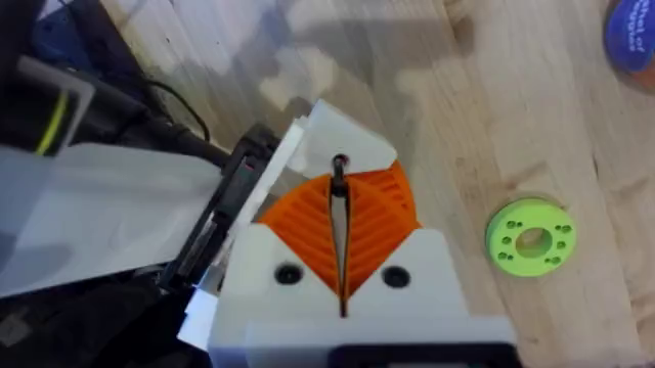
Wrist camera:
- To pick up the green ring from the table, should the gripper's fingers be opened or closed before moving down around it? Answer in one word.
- Opened
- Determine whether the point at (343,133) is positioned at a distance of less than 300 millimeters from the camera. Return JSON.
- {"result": true}
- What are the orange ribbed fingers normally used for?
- They are used to grip and hold objects.
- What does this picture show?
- A white gripper with orange ribbed fingers is held above a light wooden surface, with a bright green ring with holes in it to the right and part of a blue and orange object at the upper right edge.
